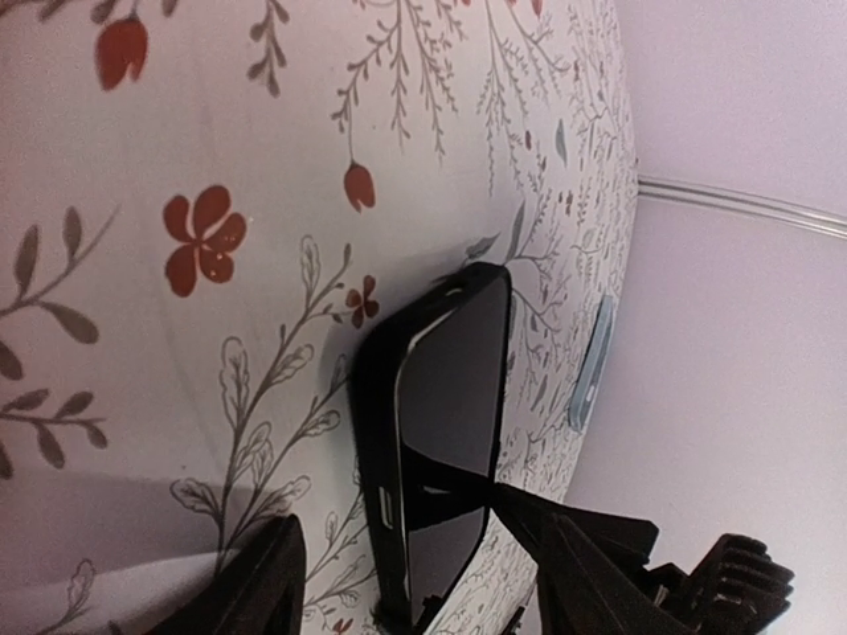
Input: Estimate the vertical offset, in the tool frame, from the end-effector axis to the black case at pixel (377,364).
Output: Up 3.2 centimetres.
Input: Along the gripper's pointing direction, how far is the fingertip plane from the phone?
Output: 3.5 centimetres.
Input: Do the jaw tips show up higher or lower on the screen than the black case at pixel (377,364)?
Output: Lower.
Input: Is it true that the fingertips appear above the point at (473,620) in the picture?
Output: Yes.
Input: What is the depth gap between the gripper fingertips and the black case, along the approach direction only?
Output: 2.5 centimetres.
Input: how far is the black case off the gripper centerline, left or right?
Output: Left 1.0 centimetres.
